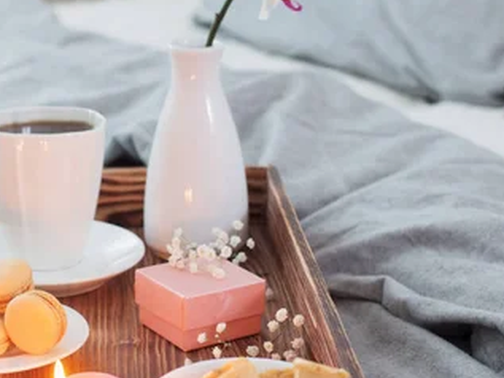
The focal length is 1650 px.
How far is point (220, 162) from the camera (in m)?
1.25
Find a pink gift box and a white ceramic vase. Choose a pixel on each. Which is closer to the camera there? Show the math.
Pink gift box: pixel (199, 304), depth: about 110.1 cm
White ceramic vase: pixel (194, 154), depth: about 124.7 cm
Depths: 110.1 < 124.7
Answer: pink gift box
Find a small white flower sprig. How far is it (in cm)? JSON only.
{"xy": [269, 345], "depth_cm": 106.5}
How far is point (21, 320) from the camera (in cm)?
105.7
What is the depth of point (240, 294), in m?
1.12
